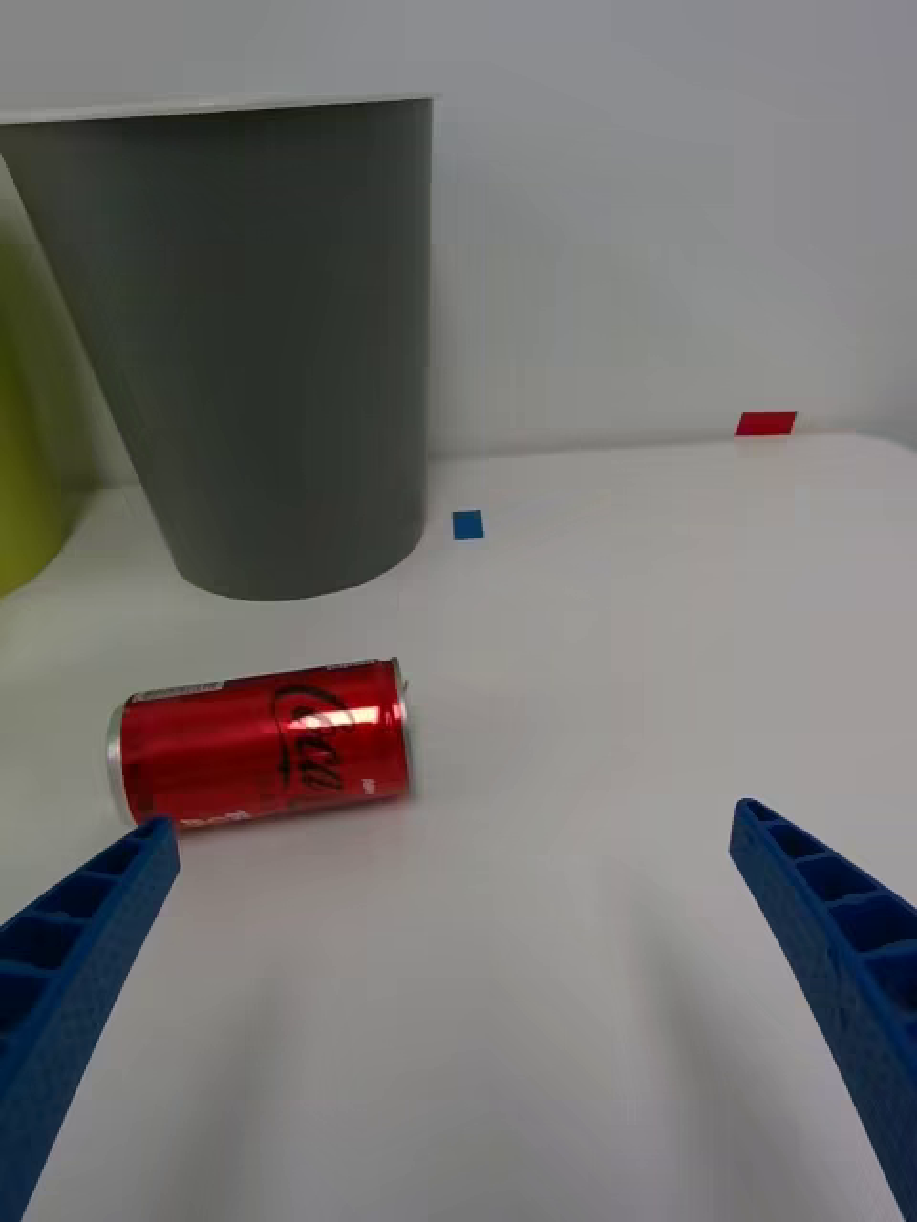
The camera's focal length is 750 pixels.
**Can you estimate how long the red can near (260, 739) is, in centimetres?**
10.3

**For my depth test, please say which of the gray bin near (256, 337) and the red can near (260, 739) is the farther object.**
gray bin

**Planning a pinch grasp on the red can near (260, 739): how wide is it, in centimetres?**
5.1

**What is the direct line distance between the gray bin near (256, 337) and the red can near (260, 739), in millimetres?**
180

